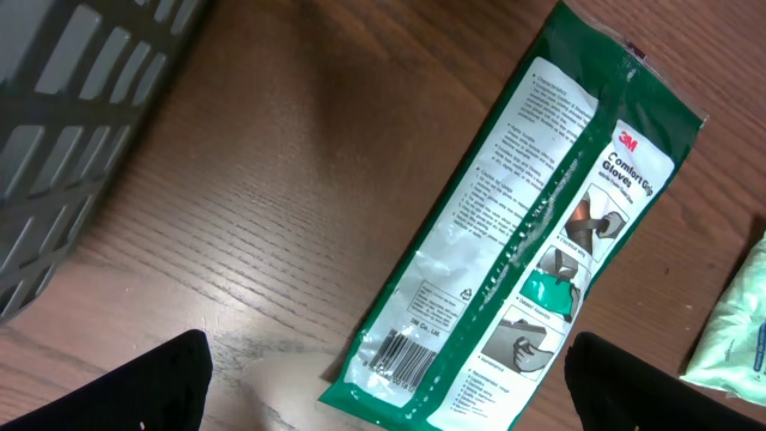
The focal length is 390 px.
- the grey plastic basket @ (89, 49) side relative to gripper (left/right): left
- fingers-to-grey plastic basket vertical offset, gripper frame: up 6.6 centimetres
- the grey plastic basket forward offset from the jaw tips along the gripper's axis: 5.2 centimetres
